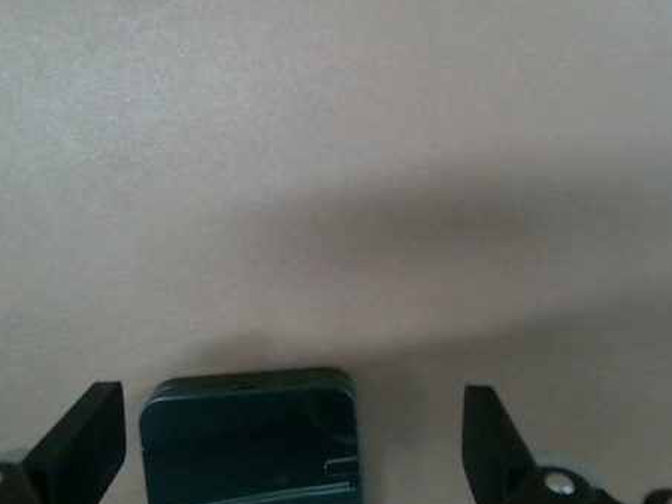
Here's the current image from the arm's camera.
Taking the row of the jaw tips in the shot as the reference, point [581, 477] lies below it.
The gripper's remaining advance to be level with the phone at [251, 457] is 0.023 metres.
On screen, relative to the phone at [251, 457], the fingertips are higher.
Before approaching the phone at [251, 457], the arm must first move 0.017 metres to the left and 0.031 metres down.
